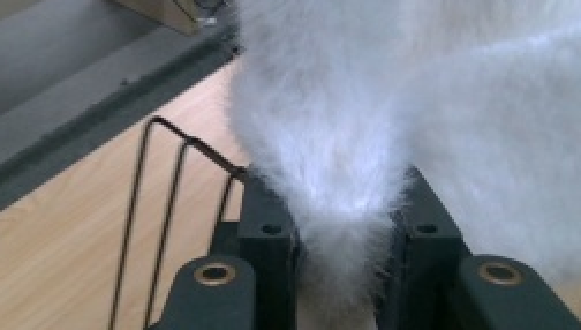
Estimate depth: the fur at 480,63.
Its depth is about 10.6cm.

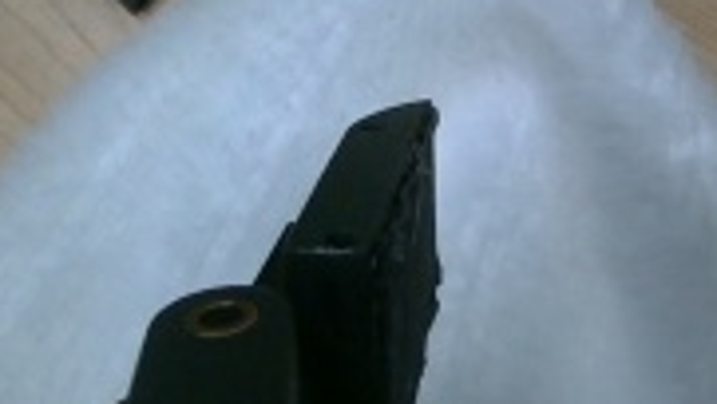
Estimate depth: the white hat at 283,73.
Its depth is about 15.4cm.

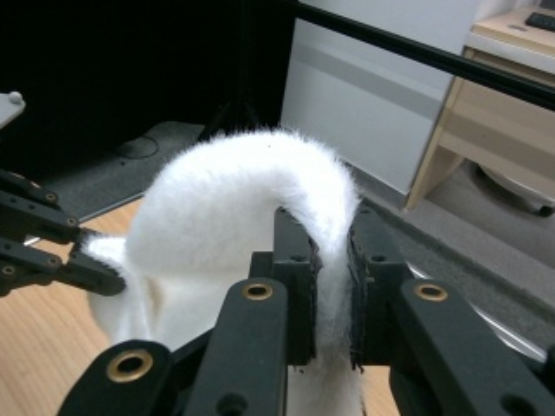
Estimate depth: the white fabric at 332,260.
Its depth is about 9.2cm.

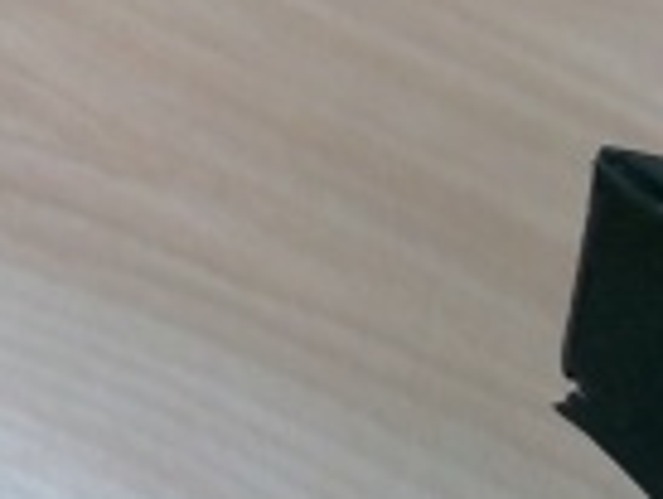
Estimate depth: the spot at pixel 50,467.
Its depth is about 20.2cm.

